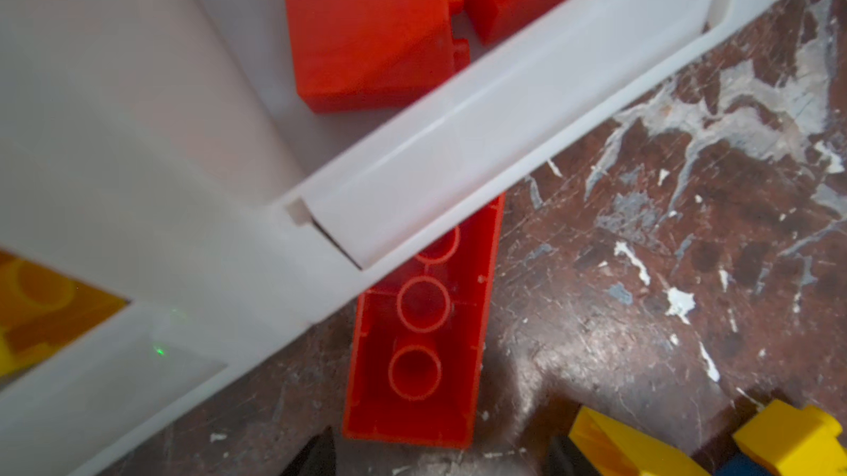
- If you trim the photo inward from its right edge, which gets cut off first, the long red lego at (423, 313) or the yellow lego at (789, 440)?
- The yellow lego
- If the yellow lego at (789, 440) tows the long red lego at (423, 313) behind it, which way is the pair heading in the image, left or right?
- Right
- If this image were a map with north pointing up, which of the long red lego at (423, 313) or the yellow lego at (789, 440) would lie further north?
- The long red lego
